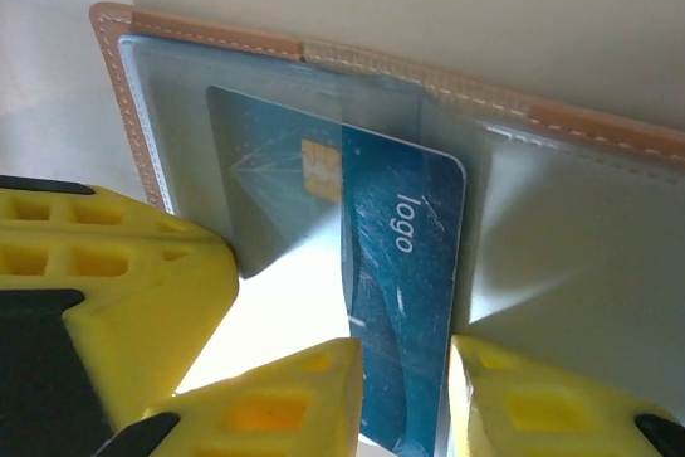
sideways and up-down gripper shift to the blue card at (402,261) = left by 1 mm, up by 19 mm
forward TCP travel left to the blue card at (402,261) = 6 mm
